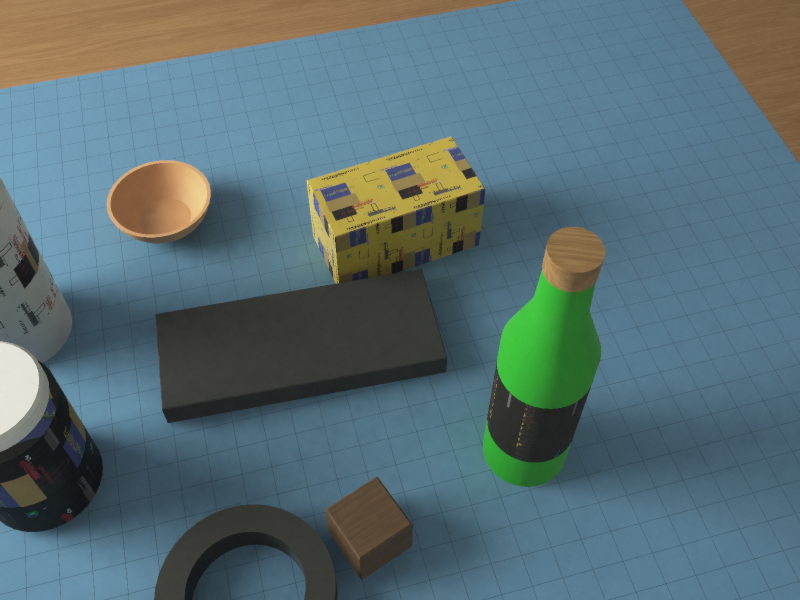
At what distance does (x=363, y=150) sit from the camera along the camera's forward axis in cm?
82.3

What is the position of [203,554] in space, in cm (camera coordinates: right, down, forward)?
(-12.7, 16.5, 58.3)

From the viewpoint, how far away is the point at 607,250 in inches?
29.77

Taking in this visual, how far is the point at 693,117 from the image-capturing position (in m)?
0.848

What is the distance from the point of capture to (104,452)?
649 mm

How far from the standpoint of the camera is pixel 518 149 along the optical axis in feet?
2.703

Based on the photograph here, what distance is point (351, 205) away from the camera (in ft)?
2.266

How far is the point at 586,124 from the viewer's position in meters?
0.843

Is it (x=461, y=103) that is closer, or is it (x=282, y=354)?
(x=282, y=354)

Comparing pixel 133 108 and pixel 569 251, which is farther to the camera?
pixel 133 108

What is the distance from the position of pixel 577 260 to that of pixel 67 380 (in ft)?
1.370

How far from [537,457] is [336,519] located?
0.138 metres

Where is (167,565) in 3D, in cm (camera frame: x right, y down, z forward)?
(-14.9, 17.0, 57.7)

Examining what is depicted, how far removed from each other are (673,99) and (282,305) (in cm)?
43.7

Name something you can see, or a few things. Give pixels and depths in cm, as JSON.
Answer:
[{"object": "bowl", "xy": [159, 201], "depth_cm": 78.1}, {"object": "bottle", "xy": [546, 365], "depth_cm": 51.2}]

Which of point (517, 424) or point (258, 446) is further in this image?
point (258, 446)

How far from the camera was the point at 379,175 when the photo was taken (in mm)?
709

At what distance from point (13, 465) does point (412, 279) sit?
0.319 meters
